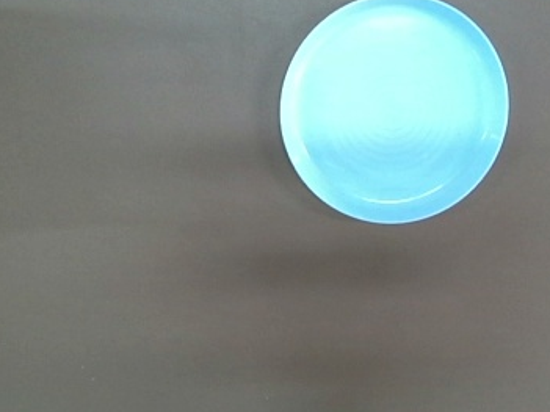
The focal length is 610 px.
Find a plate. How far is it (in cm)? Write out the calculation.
Pixel: (394, 90)
Edge pixels: (281, 108), (508, 108)
Size in pixels = 508 - 281 = 227 px
True size ≈ 18.6 cm
Depth = focal length × true size / size in pixels = 610 × 18.6 / 227 = 50.0 cm
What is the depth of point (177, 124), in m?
0.510
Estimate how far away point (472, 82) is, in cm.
50.0
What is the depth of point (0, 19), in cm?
48.1
